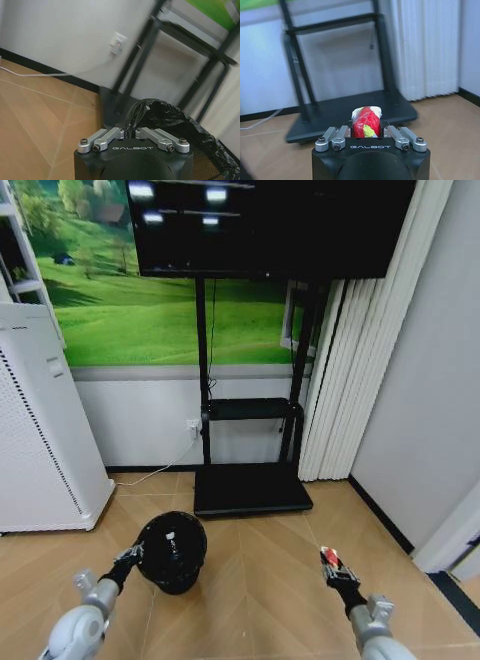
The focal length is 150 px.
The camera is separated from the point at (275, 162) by 712 millimetres.
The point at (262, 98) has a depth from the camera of 1161 millimetres.
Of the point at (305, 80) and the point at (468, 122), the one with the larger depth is the point at (305, 80).
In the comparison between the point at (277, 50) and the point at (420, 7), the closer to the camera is the point at (420, 7).
